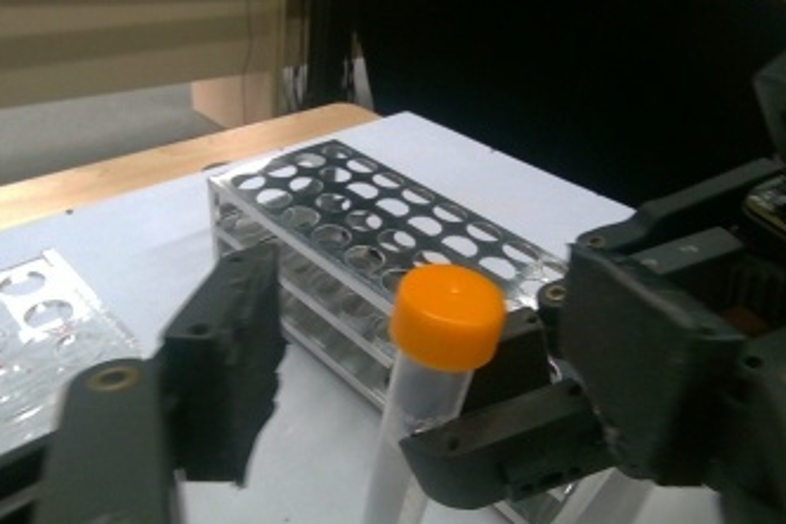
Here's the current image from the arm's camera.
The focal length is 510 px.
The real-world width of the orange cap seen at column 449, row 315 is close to 2.0 centimetres.
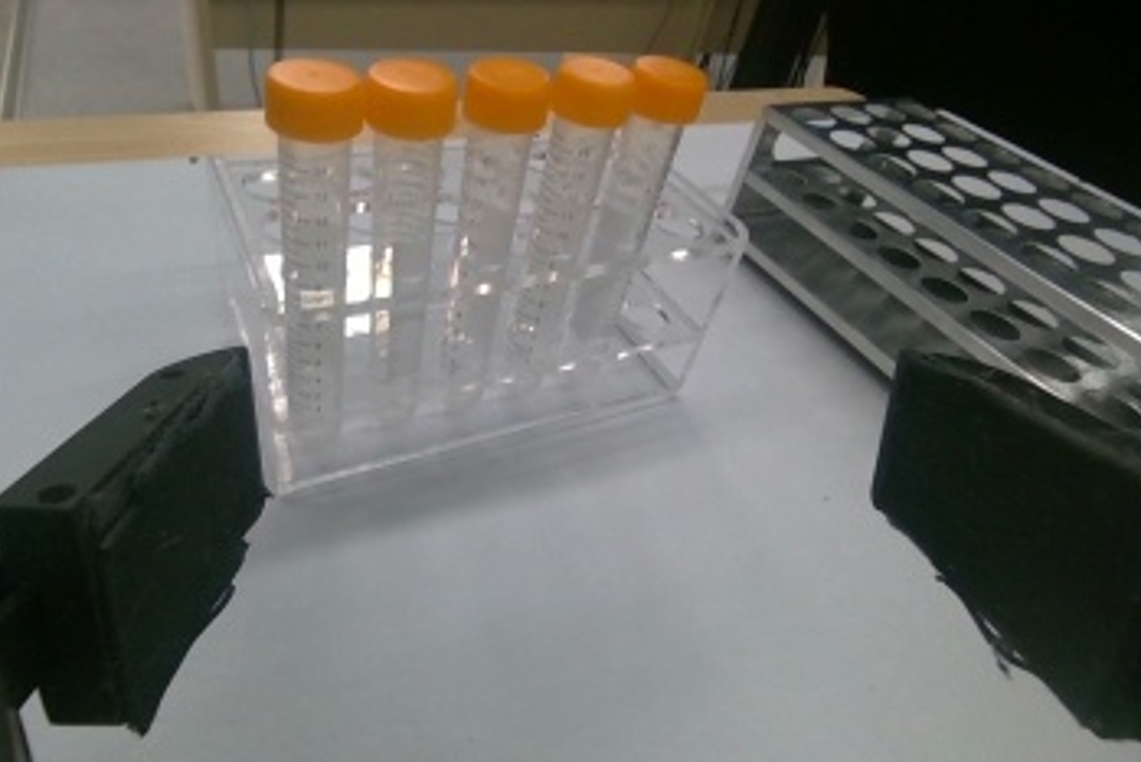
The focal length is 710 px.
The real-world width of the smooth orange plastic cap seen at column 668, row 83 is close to 1.7 centimetres.
